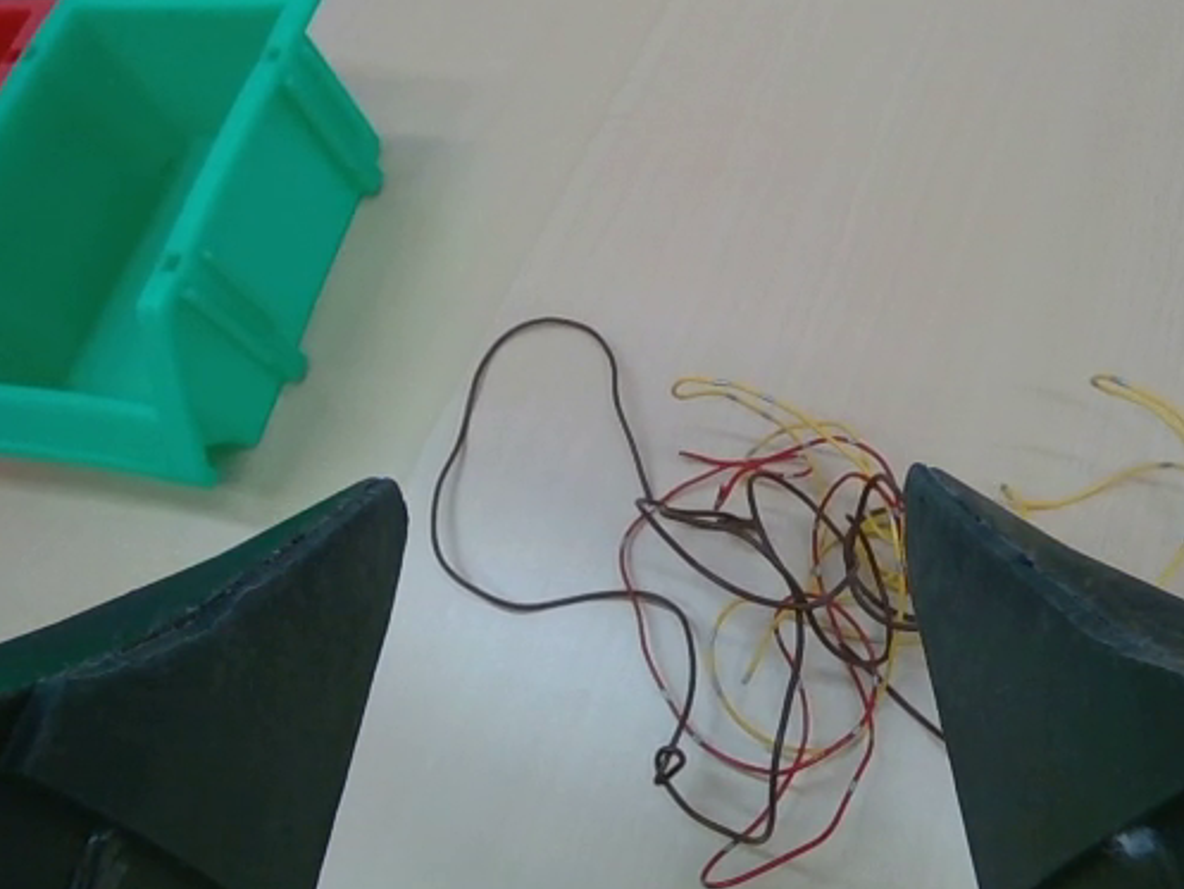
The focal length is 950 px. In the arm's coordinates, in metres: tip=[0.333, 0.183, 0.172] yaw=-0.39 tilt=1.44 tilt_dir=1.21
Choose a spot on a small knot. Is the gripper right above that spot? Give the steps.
Small knot: at (670, 759)
Spot straight below the gripper: (771, 708)
Offset right in the picture ≈ -0.030 m
Offset up in the picture ≈ -0.013 m
Picture right, in the arm's axes = (cos(yaw), sin(yaw)) = (cos(-0.39), sin(-0.39)) = (0.925, -0.380)
Picture up, in the arm's axes = (-sin(yaw), cos(yaw)) = (0.380, 0.925)
Move = offset right × picture right + offset up × picture up = -0.030 × (0.925, -0.380) + (-0.013) × (0.380, 0.925) = (-0.033, -0.001) m
New position = tip + move = (0.333, 0.183) + (-0.033, -0.001) = (0.300, 0.182) m
Distance to move = √((-0.033)² + (-0.001)²) = 0.033 m
Lined up (within 0.02 m)? 0.033 ≥ 0.02, so no
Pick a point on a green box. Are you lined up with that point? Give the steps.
Green box: at (132, 234)
Spot straight below the gripper: (771, 708)
Offset right in the picture ≈ -0.266 m
Offset up in the picture ≈ 0.204 m
Picture right, in the arm's axes = (cos(yaw), sin(yaw)) = (cos(-0.39), sin(-0.39)) = (0.925, -0.380)
Picture up, in the arm's axes = (-sin(yaw), cos(yaw)) = (0.380, 0.925)
Move = offset right × picture right + offset up × picture up = -0.266 × (0.925, -0.380) + 0.204 × (0.380, 0.925) = (-0.169, 0.290) m
New position = tip + move = (0.333, 0.183) + (-0.169, 0.290) = (0.164, 0.473) m
Distance to move = √((-0.169)² + 0.290²) = 0.336 m
Lined up (within 0.02 m)? 0.336 ≥ 0.02, so no
